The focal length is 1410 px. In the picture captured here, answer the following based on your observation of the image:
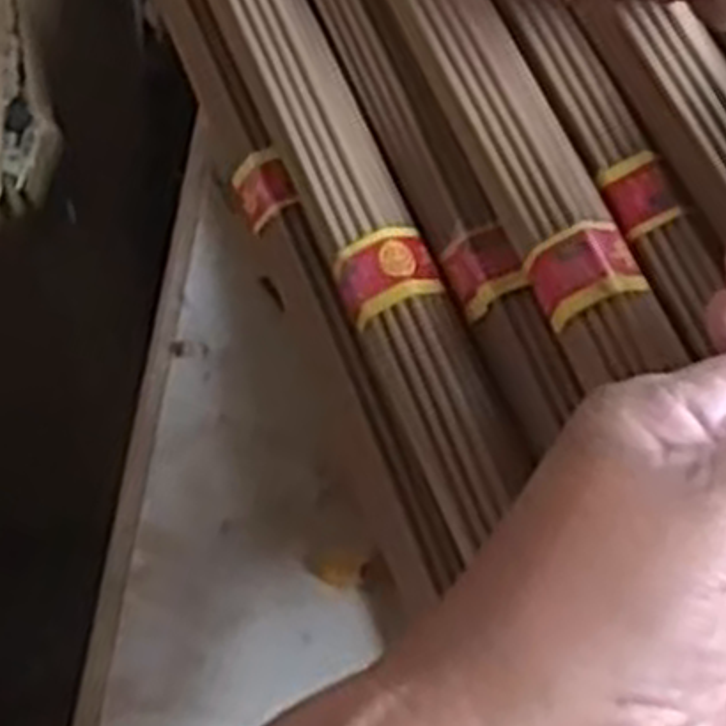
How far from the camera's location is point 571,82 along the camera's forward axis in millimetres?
382

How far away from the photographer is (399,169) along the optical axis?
39.5cm

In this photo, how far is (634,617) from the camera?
26.0cm

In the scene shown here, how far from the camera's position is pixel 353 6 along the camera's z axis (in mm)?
411

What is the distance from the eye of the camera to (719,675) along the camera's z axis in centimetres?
26.6

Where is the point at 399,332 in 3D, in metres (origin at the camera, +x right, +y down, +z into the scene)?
(0.009, -0.009, 0.379)

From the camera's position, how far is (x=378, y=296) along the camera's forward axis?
14.88 inches

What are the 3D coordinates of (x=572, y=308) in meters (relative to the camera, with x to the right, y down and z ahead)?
(0.052, -0.014, 0.360)

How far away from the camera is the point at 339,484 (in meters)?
0.40

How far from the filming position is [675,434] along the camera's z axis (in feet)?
0.94

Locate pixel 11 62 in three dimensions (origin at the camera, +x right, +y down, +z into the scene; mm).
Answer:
(-128, -109, 495)

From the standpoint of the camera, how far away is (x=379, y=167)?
0.40m

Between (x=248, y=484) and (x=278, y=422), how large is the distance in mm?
21

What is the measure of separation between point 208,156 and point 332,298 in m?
0.07

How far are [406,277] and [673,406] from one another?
0.350ft

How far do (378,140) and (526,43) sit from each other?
0.05 meters
